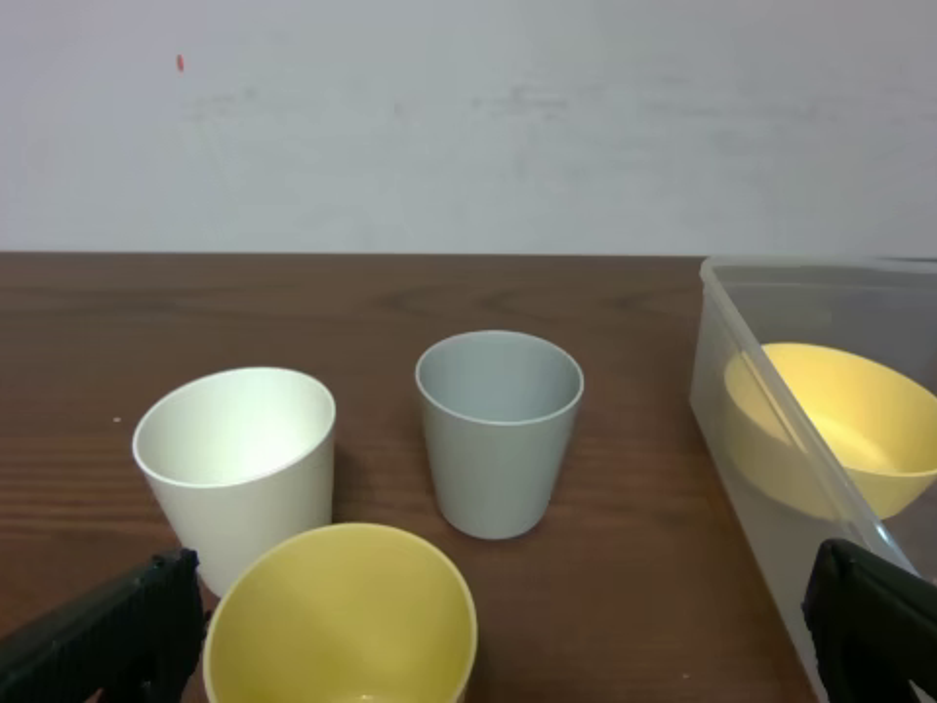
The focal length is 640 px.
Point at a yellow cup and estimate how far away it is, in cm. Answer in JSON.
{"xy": [342, 623], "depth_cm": 22.6}
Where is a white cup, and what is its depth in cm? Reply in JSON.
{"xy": [235, 438], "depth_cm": 29.2}
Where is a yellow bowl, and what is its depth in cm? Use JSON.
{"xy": [889, 428], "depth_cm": 35.5}
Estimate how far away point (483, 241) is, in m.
0.594
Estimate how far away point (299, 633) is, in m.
0.217
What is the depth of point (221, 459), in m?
0.292
